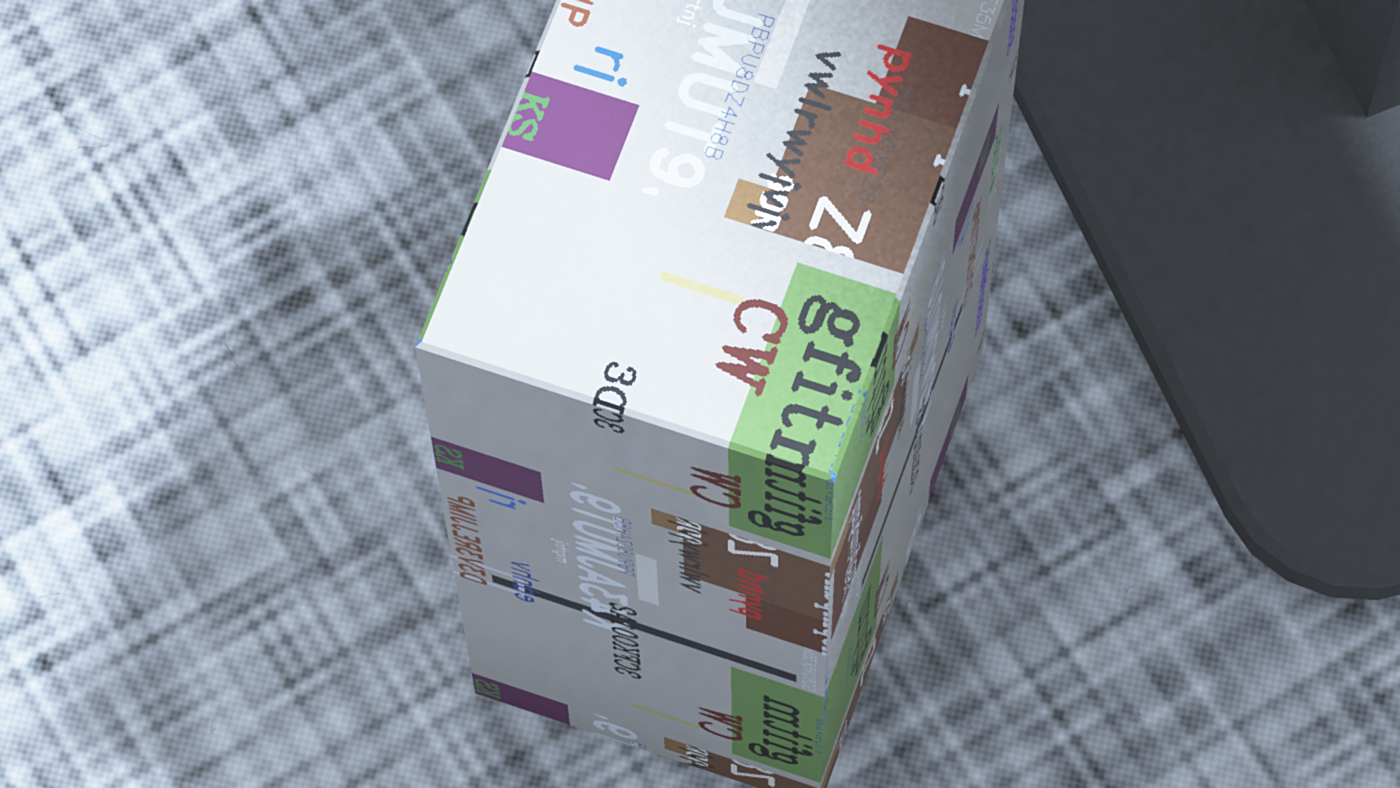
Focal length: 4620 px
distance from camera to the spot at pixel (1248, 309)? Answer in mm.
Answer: around 817mm
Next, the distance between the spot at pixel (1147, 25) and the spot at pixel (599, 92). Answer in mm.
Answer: around 193mm
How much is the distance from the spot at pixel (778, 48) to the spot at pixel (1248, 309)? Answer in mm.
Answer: around 169mm
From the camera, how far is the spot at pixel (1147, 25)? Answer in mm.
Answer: around 839mm
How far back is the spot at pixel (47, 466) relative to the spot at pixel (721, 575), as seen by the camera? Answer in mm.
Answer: around 117mm
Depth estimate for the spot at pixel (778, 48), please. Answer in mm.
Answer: around 675mm
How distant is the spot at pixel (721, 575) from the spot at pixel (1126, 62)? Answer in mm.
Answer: around 176mm
